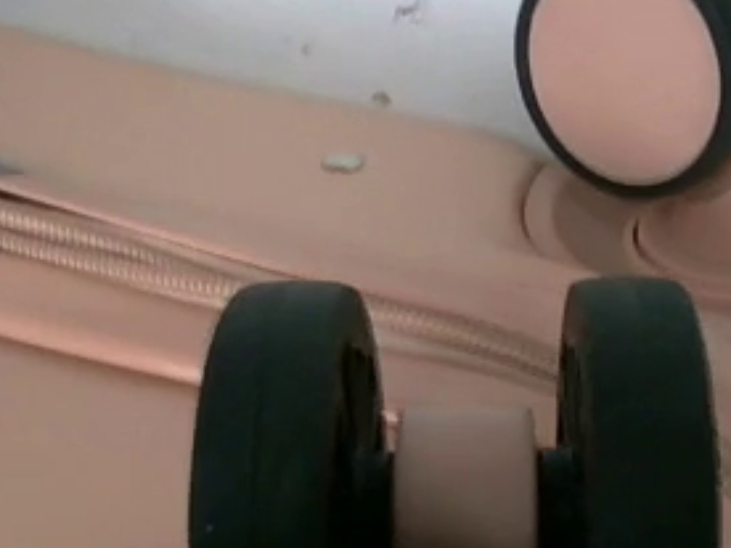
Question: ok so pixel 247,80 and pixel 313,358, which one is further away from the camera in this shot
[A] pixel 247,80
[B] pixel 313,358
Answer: A

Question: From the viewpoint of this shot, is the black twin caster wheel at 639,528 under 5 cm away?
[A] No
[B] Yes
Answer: A

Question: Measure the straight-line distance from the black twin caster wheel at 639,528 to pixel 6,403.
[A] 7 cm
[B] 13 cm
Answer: B

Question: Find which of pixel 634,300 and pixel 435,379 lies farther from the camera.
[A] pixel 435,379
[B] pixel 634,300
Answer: A

